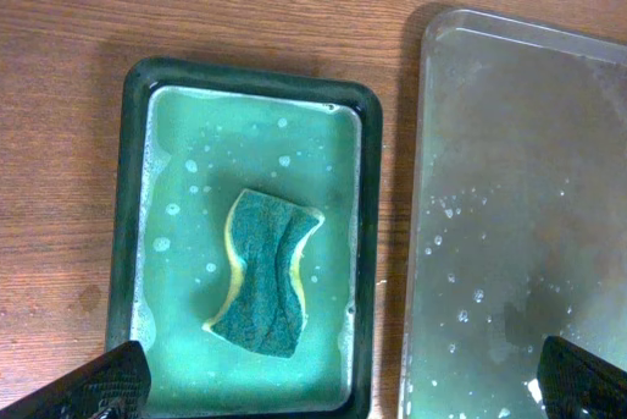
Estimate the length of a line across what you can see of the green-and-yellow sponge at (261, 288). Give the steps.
True size ≈ 11.6 cm
Opposite edges: (248, 349), (281, 200)
Apparent size = √((281 − 248)² + (349 − 200)²) = 153 px
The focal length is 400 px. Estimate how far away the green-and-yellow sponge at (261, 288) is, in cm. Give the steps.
Depth = focal length × true size ÷ apparent size = 400 × 11.6 ÷ 153 = 30.3 cm
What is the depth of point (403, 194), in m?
0.359
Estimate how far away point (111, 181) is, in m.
0.305
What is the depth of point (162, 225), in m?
0.307
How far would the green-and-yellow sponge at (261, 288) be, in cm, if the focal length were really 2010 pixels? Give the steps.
Depth = focal length × true size ÷ apparent size = 2010 × 11.6 ÷ 153 = 152.4 cm
